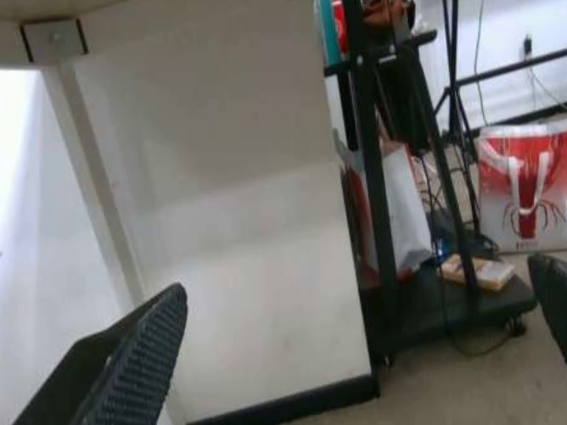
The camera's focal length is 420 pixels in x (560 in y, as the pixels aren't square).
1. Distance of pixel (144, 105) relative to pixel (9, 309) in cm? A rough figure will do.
About 45 cm
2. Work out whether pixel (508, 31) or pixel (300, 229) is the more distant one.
Pixel (508, 31)
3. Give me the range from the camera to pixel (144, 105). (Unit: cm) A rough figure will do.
About 82 cm
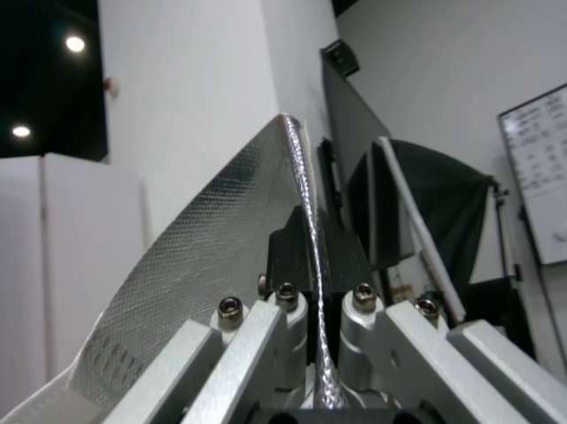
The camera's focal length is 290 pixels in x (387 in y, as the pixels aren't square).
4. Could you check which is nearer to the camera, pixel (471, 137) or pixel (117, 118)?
Pixel (117, 118)
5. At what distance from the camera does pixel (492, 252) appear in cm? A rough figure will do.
About 228 cm
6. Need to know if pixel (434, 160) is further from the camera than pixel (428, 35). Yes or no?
No
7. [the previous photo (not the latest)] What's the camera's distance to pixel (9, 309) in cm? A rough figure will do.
About 91 cm
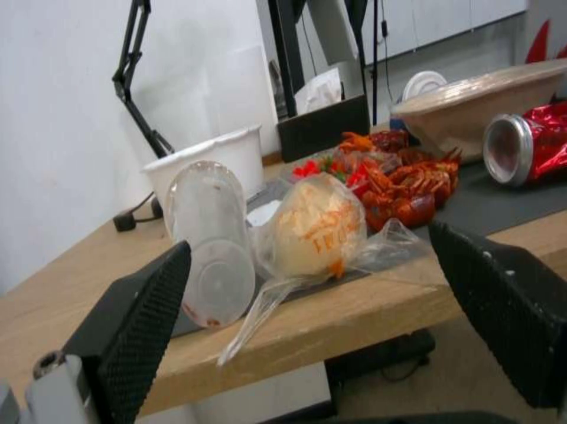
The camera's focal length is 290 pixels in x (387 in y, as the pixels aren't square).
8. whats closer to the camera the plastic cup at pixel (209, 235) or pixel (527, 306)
Pixel (527, 306)
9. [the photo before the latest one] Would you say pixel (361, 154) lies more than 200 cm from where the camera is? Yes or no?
No
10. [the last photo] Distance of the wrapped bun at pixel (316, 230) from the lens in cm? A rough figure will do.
About 21 cm
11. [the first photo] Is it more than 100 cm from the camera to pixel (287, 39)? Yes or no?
No
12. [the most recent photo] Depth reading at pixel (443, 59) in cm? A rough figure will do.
About 281 cm
